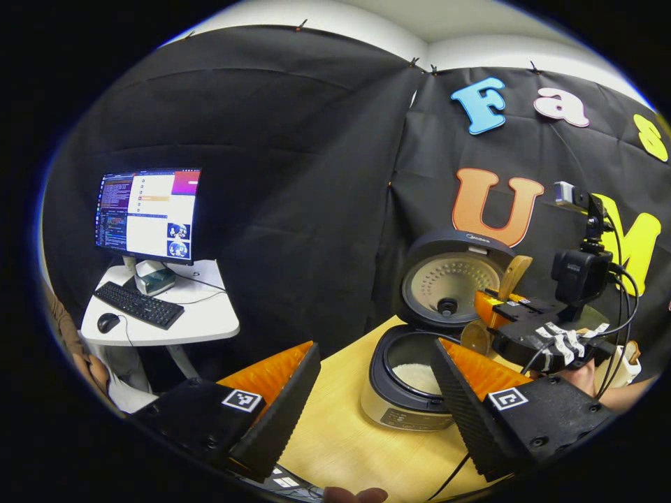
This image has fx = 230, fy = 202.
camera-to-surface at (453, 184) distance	68.6 centimeters
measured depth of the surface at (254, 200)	73.2 centimeters
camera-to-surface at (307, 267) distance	85.8 centimeters
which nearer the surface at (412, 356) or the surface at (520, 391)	the surface at (520, 391)
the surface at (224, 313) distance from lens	50.5 centimeters
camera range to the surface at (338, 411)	32.1 centimeters
